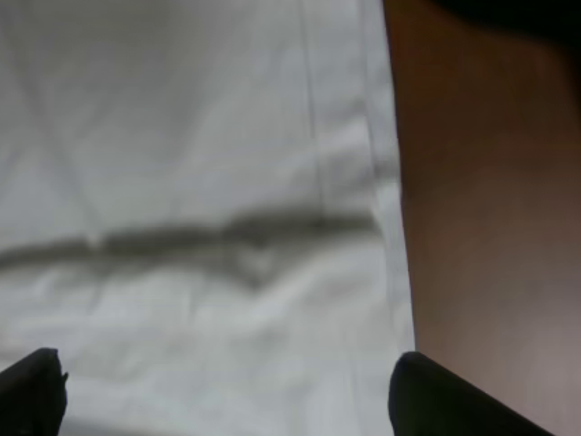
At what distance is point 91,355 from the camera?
0.246 meters

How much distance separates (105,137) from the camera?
22.3 cm

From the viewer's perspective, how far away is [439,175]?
0.212 meters

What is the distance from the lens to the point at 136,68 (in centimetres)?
21.5

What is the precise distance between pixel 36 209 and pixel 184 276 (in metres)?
0.093

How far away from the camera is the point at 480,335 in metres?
0.224

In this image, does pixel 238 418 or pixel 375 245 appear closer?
pixel 375 245

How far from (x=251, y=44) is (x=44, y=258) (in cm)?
16.2

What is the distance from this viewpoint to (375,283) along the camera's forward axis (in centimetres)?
22.4

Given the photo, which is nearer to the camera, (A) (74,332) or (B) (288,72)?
(B) (288,72)

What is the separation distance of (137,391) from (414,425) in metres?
0.199

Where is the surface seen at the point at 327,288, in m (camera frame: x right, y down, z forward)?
(0.017, 0.035, 0.227)

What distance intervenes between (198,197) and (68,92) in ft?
0.292

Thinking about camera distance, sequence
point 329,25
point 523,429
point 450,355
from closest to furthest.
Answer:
point 523,429
point 329,25
point 450,355

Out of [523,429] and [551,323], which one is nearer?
[523,429]

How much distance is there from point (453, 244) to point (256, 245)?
0.091 metres

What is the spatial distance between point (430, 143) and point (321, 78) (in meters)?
0.057

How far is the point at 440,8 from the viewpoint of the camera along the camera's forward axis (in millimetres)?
199

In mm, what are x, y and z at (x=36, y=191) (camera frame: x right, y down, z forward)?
(-141, -15, 232)

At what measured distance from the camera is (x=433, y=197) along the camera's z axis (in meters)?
0.214

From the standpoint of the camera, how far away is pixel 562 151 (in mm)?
206

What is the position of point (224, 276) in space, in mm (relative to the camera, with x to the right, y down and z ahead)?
(-34, 30, 230)

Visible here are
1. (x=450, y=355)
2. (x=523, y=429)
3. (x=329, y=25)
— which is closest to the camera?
(x=523, y=429)
